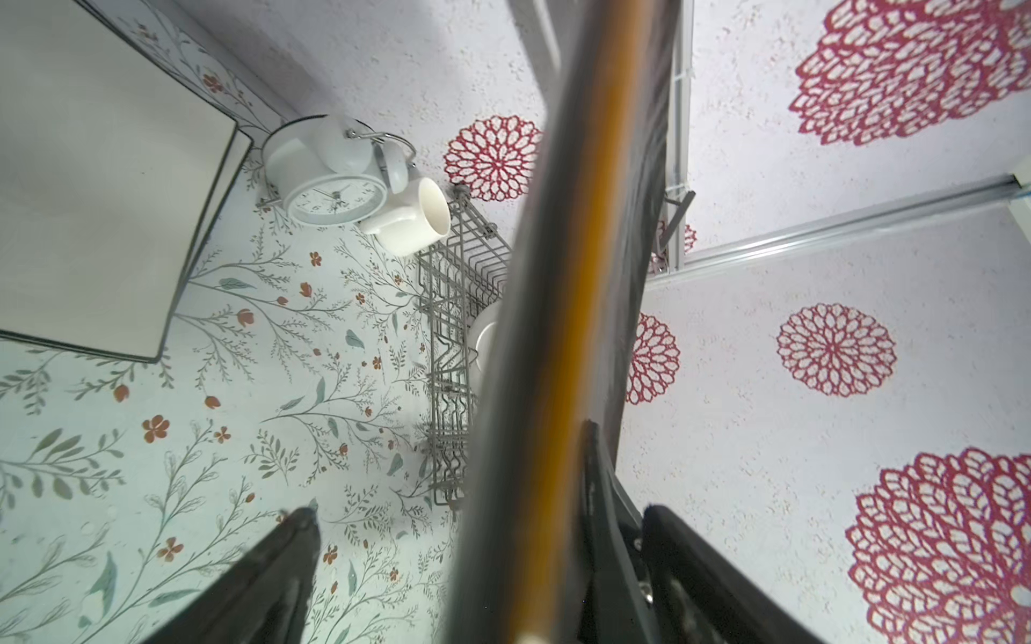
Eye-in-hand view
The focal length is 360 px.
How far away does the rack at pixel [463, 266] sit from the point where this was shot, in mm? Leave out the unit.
644

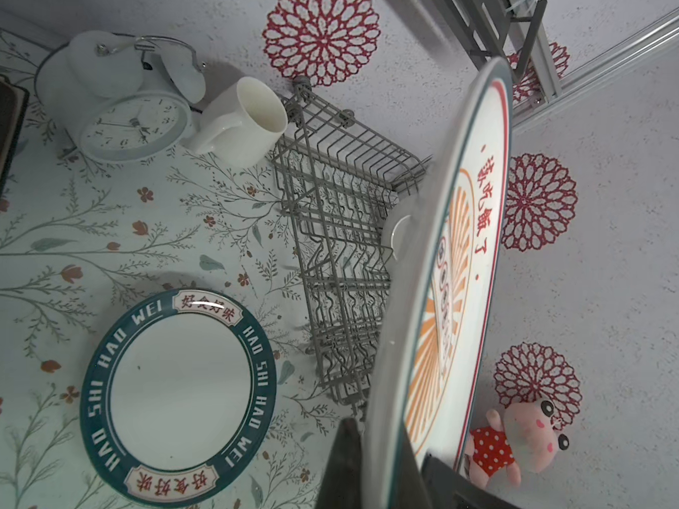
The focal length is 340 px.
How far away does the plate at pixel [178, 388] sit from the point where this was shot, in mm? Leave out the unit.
321

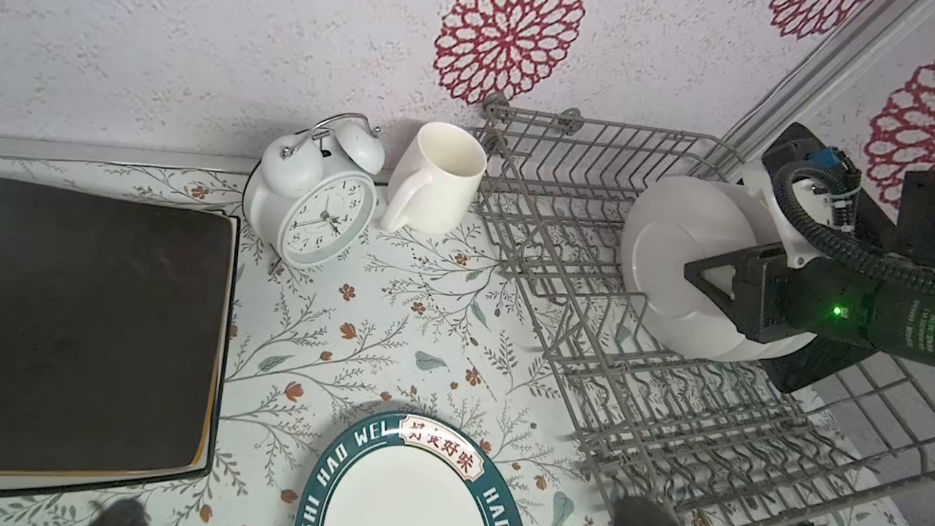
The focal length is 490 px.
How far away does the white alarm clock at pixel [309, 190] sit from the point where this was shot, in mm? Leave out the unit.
362

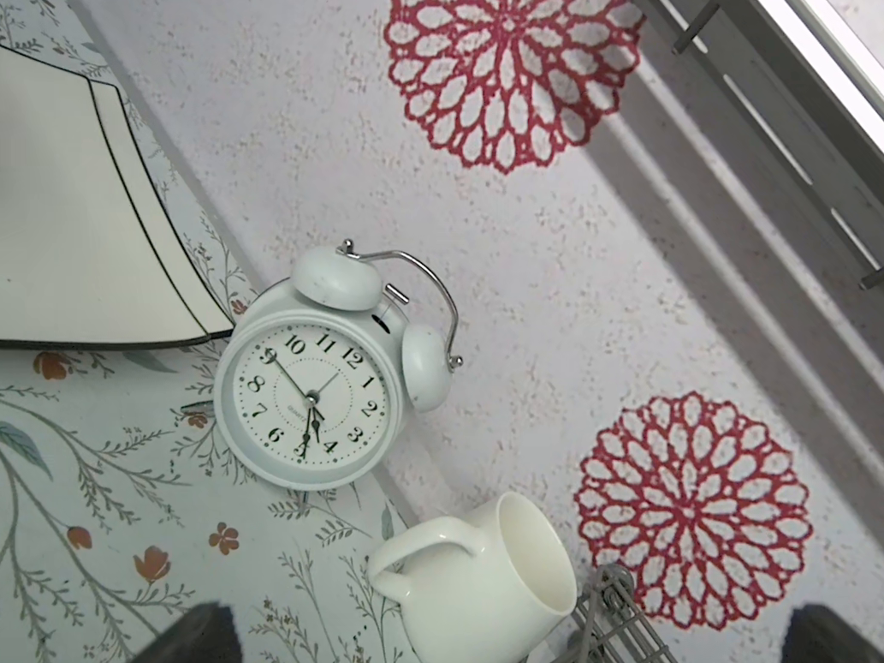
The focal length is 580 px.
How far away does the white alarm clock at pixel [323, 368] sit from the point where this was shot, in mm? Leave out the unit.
323

